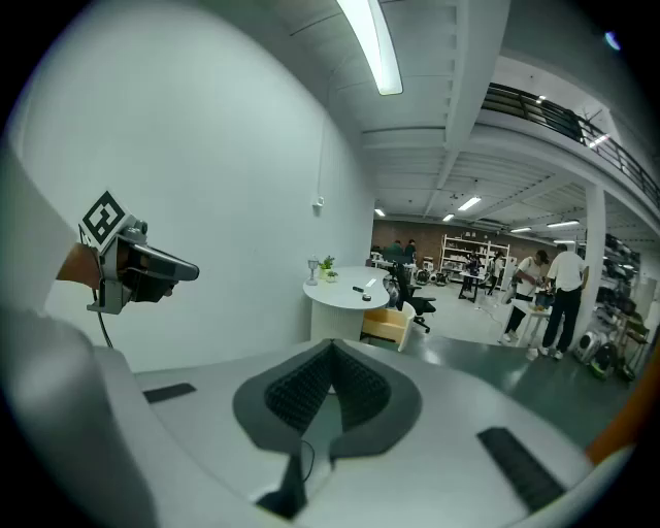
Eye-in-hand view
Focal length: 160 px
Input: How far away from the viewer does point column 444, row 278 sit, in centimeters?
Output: Approximately 512.1 centimeters
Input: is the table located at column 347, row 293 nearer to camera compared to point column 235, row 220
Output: Nope
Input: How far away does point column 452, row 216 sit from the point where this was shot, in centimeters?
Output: Approximately 432.5 centimeters
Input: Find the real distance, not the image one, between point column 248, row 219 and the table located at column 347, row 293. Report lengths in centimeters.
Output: Approximately 67.1 centimeters
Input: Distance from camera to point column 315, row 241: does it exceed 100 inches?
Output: Nope
